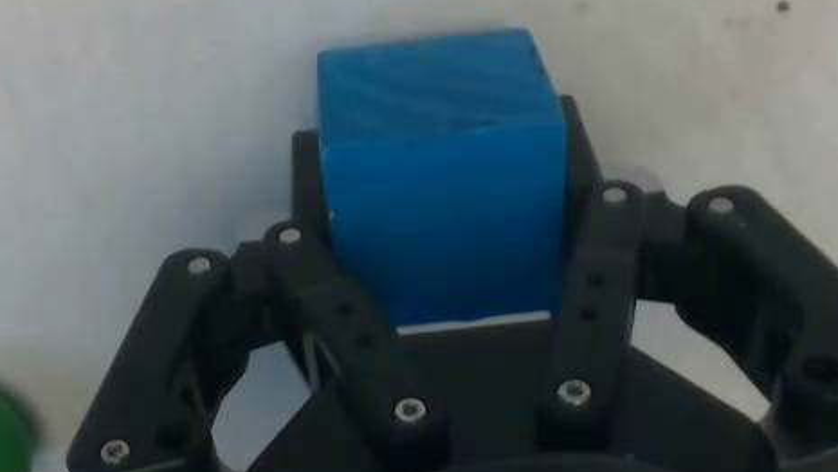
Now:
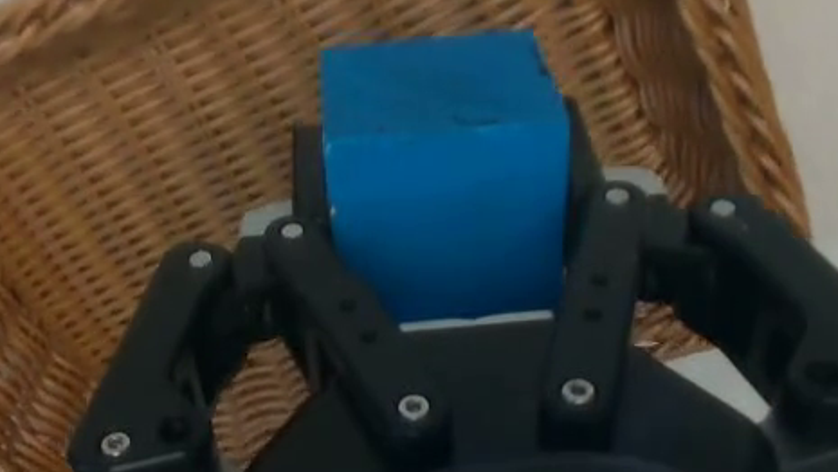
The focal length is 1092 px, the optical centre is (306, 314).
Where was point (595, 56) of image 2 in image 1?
out of view
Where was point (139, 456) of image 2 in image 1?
moved
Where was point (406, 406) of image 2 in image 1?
moved
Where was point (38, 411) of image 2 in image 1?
out of view
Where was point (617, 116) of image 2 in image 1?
out of view
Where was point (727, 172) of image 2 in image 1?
out of view
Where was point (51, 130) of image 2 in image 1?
out of view
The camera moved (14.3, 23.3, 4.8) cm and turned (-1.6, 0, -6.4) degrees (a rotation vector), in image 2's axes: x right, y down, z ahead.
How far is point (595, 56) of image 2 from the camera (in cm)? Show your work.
Match in image 1: out of view, so can't triangulate
Depth ≈ 34.8 cm
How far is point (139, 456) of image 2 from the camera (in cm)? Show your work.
Match in image 1: it moved, so can't triangulate
Depth ≈ 14.8 cm
